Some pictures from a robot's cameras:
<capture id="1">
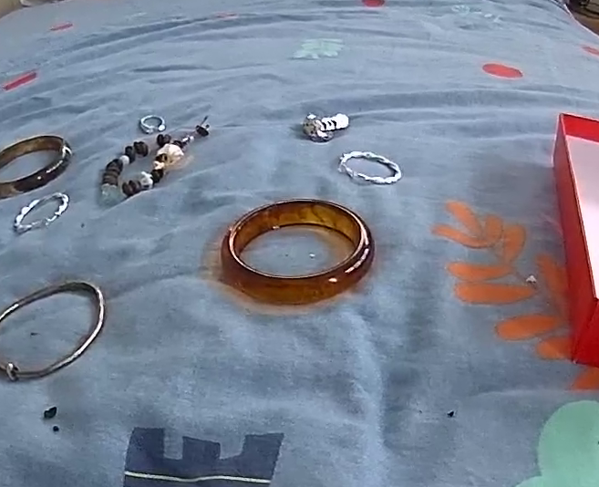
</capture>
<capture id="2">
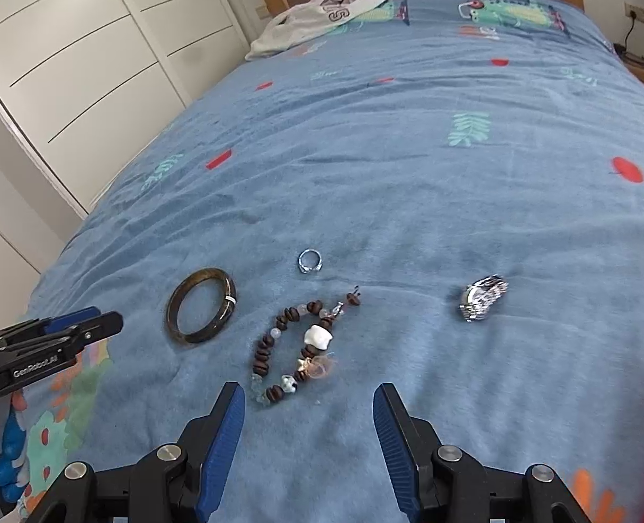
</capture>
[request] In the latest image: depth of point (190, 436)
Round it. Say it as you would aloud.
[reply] three inches
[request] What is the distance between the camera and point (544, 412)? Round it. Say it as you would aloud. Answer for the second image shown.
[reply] five inches
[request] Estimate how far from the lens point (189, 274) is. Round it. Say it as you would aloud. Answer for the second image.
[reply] twelve inches
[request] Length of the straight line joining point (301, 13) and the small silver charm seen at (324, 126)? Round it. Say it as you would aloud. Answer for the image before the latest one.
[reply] eighteen inches
